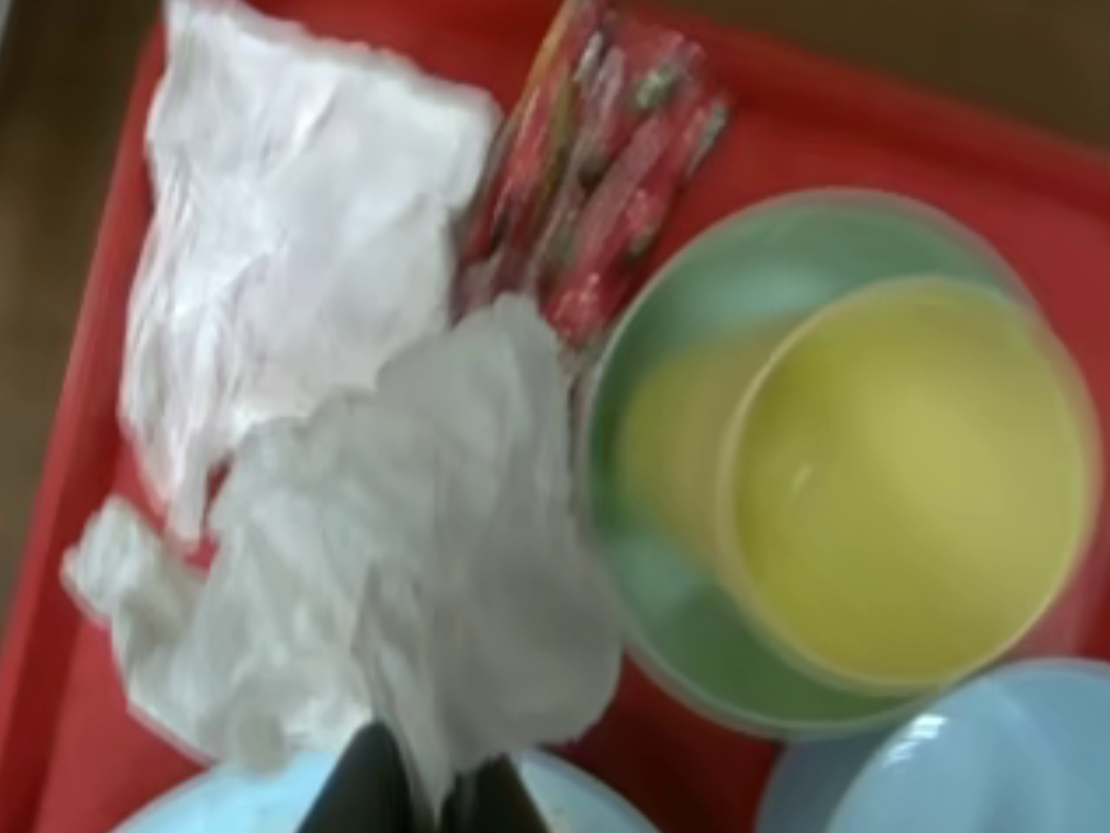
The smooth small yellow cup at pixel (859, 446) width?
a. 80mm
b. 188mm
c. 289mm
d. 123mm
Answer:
a
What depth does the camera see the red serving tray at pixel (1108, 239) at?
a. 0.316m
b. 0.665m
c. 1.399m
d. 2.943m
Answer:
a
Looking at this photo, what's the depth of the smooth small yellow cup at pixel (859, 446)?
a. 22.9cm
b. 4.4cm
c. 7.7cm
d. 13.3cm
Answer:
a
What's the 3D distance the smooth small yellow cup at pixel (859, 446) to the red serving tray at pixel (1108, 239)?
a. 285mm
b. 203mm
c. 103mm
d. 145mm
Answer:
d
